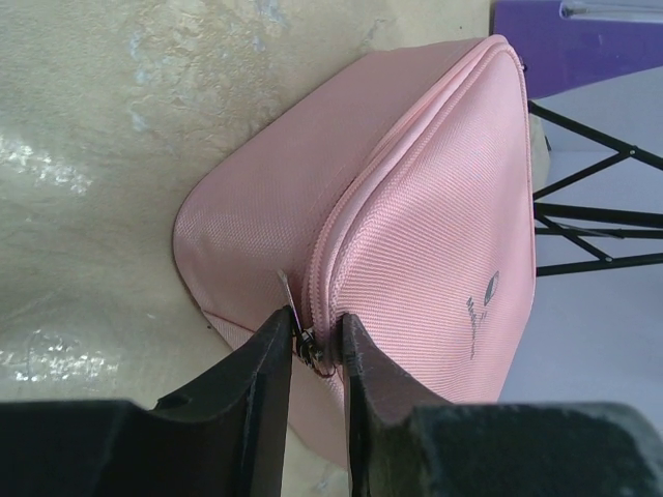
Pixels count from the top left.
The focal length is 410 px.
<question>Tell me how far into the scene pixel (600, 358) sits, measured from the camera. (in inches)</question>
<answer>29 in</answer>
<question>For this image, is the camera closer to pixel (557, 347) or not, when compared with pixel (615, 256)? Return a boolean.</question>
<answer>false</answer>
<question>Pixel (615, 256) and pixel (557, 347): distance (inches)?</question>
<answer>9 in</answer>
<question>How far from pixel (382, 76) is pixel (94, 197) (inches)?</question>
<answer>6 in</answer>
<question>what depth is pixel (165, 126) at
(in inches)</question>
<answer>7 in</answer>
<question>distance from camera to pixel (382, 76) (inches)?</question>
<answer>8 in</answer>
